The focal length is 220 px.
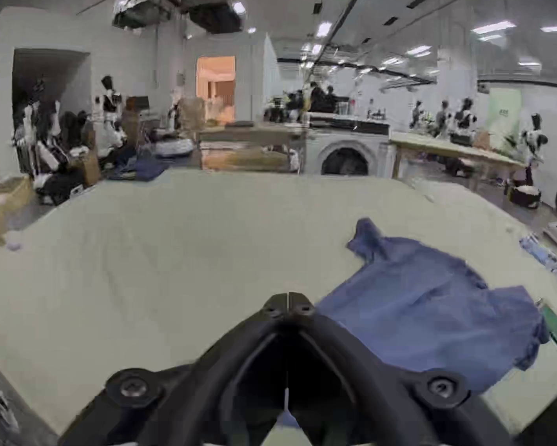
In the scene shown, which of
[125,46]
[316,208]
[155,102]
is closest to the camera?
[316,208]

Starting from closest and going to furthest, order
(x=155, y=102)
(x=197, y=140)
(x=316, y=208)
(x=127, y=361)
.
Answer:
(x=127, y=361), (x=316, y=208), (x=197, y=140), (x=155, y=102)

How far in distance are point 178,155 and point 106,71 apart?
111.46 inches

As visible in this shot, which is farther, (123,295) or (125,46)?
(125,46)

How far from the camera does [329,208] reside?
28.53 inches

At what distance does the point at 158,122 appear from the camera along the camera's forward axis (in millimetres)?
3623

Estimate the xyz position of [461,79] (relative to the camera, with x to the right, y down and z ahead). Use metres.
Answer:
(5.131, -3.801, 3.877)

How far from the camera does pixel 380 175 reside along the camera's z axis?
1483 mm

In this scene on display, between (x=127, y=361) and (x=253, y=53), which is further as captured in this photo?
(x=253, y=53)

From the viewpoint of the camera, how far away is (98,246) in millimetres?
457

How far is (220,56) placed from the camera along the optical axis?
15.935ft

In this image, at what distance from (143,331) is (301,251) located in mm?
365

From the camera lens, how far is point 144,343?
0.276 metres

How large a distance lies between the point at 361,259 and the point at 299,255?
0.143 meters

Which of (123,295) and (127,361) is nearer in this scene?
(127,361)

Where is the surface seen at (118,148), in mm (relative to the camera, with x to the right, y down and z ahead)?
(-2560, -1098, 2816)

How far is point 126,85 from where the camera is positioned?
12.452 feet

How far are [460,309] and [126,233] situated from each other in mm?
796

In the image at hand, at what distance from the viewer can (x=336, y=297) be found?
0.377m

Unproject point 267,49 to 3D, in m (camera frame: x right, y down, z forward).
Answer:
(-0.338, -4.966, 5.105)

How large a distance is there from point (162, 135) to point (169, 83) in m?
2.591

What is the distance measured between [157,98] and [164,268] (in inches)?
245.82

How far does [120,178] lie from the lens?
853mm
